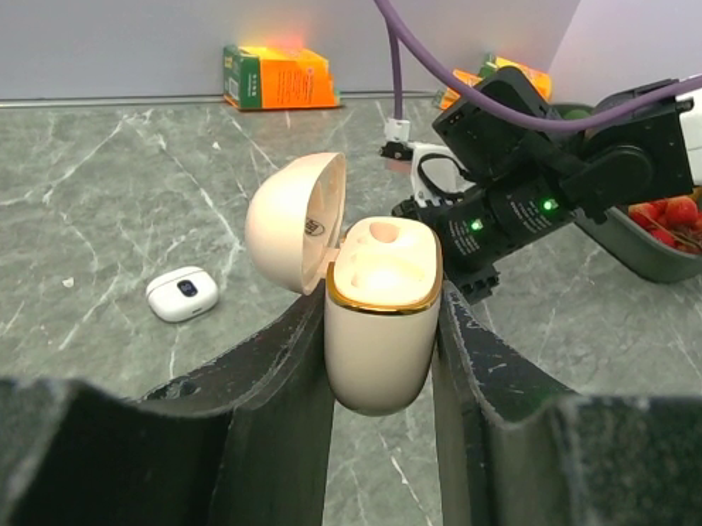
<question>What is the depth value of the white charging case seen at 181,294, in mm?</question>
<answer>about 450mm</answer>
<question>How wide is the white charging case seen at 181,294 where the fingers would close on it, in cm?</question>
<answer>about 5cm</answer>
